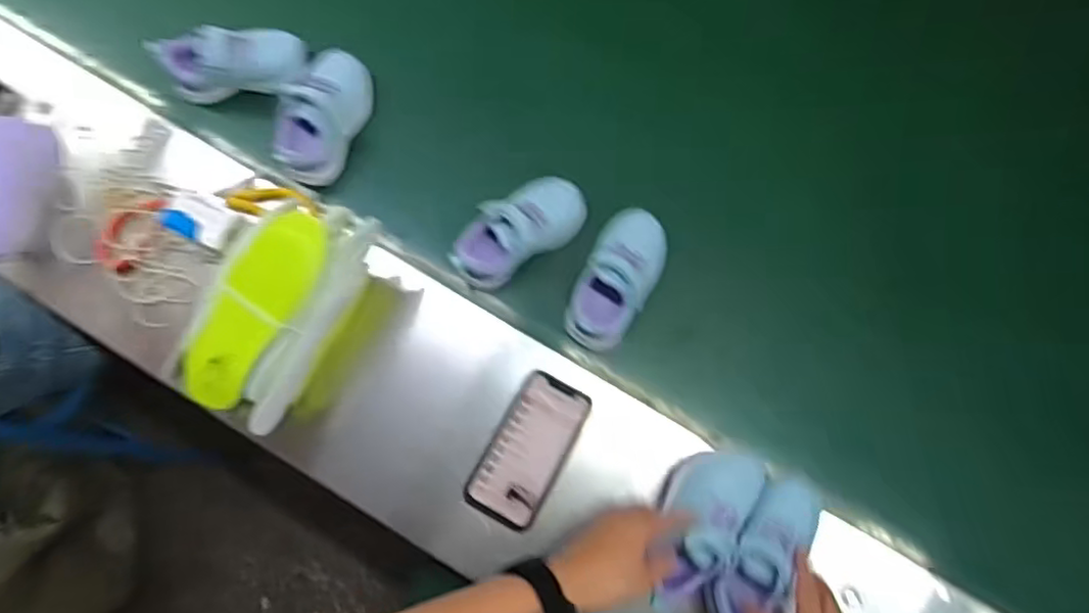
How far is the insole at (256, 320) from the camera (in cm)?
56.9
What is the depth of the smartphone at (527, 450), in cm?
67.4
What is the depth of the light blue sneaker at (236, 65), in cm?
75.5
